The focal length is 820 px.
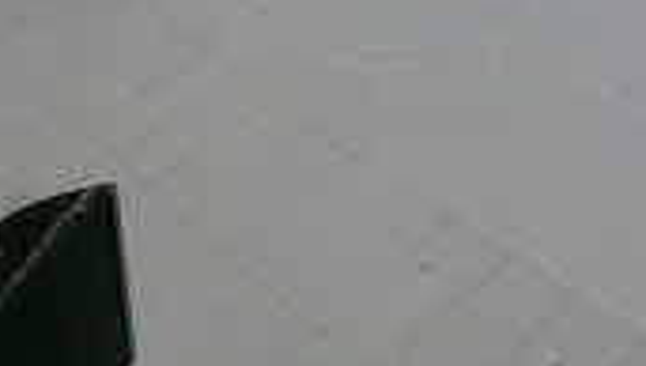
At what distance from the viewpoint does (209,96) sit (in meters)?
0.265

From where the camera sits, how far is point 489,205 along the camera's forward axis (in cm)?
20.9

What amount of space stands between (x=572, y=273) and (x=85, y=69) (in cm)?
18.2

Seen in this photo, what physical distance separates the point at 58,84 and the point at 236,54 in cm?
6.1

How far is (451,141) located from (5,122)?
14.6 cm

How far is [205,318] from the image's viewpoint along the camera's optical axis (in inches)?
7.81

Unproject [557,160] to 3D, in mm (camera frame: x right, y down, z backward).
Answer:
(63, -6, -216)

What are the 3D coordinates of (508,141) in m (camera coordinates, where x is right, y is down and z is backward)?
(0.051, -0.011, -0.225)

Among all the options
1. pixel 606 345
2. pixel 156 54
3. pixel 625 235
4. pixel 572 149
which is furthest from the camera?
pixel 156 54

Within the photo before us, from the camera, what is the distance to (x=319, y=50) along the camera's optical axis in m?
0.273

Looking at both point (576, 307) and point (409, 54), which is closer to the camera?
point (576, 307)

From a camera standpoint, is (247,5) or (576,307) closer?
(576,307)

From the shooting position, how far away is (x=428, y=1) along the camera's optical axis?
0.928 ft

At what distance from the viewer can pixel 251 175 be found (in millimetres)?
233

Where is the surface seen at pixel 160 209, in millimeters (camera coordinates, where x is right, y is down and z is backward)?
(-44, 7, -229)

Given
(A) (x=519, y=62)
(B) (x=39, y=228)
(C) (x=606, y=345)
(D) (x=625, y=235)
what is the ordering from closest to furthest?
(B) (x=39, y=228) < (C) (x=606, y=345) < (D) (x=625, y=235) < (A) (x=519, y=62)

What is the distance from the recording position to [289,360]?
0.609 feet

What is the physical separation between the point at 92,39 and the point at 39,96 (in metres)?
0.033

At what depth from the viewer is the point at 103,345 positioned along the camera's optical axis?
93 mm

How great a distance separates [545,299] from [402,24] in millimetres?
123

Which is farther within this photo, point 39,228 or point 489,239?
point 489,239

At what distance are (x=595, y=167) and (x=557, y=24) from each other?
0.068m

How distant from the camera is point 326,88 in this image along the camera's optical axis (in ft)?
0.840
